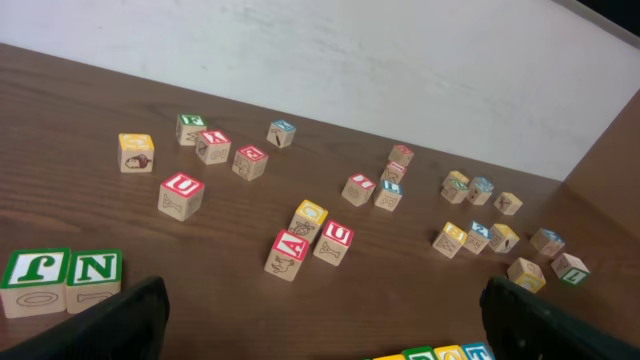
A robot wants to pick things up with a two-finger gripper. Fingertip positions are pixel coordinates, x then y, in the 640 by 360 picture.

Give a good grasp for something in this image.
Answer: [[429, 233], [463, 257]]

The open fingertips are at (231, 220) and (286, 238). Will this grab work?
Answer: No

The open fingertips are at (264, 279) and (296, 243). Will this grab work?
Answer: Yes

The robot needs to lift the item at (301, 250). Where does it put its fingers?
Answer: [[259, 250], [309, 272]]

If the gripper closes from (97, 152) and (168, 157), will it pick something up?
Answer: Yes

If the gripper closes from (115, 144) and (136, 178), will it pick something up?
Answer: Yes

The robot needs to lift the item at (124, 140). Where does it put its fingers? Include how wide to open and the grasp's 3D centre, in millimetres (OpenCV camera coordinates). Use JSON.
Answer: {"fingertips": [[105, 160], [161, 159]], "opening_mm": 53, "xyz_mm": [-204, -22, 351]}

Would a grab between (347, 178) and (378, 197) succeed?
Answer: No

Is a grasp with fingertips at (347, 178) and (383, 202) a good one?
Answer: No

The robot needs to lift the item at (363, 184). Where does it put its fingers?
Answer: [[341, 184], [371, 206]]

